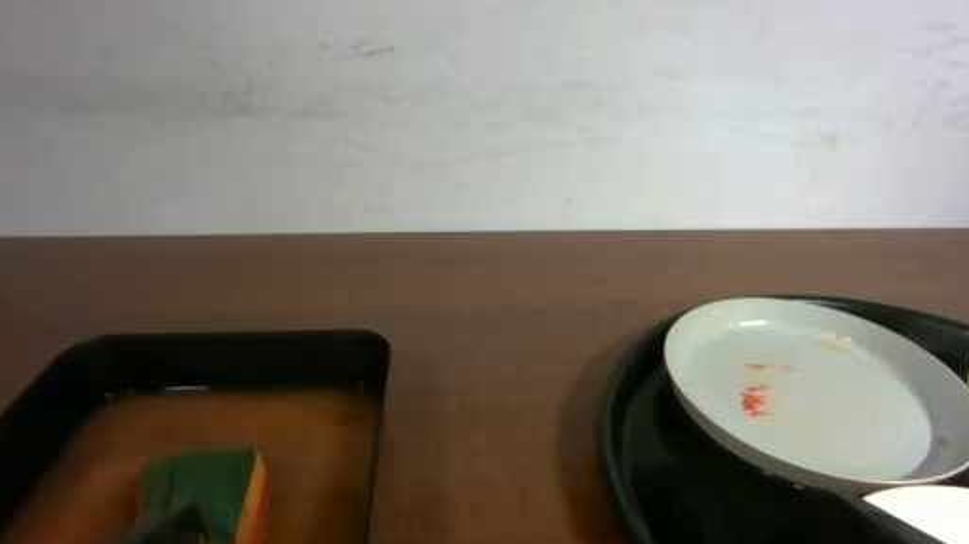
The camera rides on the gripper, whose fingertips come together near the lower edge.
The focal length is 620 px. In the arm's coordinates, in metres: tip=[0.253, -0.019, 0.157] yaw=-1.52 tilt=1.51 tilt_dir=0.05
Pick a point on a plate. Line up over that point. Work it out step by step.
Plate: pixel (830, 404)
Where the gripper would land: below the picture
Offset right in the picture ≈ 0.207 m
Offset up in the picture ≈ 0.248 m
Picture right, in the arm's axes = (cos(yaw), sin(yaw)) = (cos(-1.52), sin(-1.52)) = (0.051, -0.999)
Picture up, in the arm's axes = (-sin(yaw), cos(yaw)) = (0.999, 0.051)
Move = offset right × picture right + offset up × picture up = 0.207 × (0.051, -0.999) + 0.248 × (0.999, 0.051) = (0.258, -0.194) m
Target = tip + move = (0.253, -0.019) + (0.258, -0.194) = (0.511, -0.213) m
Length of the move = √(0.258² + (-0.194)²) = 0.323 m
Lined up before moving (within 0.02 m)? 0.323 ≥ 0.02, so no
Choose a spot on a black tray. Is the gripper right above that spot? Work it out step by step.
Black tray: pixel (149, 362)
Where the gripper would land: below the picture
Offset right in the picture ≈ -0.215 m
Offset up in the picture ≈ 0.236 m
Picture right, in the arm's axes = (cos(yaw), sin(yaw)) = (cos(-1.52), sin(-1.52)) = (0.051, -0.999)
Picture up, in the arm's axes = (-sin(yaw), cos(yaw)) = (0.999, 0.051)
Move = offset right × picture right + offset up × picture up = -0.215 × (0.051, -0.999) + 0.236 × (0.999, 0.051) = (0.225, 0.227) m
Target = tip + move = (0.253, -0.019) + (0.225, 0.227) = (0.478, 0.208) m
Length of the move = √(0.225² + 0.227²) = 0.320 m
Lined up (within 0.02 m)? 0.320 ≥ 0.02, so no
